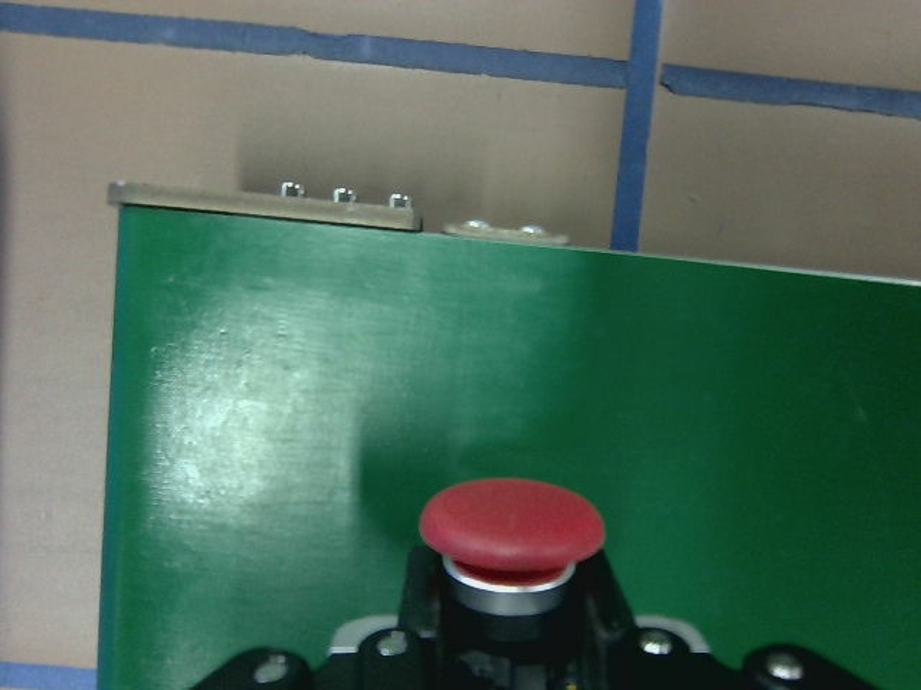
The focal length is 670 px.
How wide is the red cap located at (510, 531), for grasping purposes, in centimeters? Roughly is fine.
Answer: 4 centimeters
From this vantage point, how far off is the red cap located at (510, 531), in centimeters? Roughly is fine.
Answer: 14 centimeters
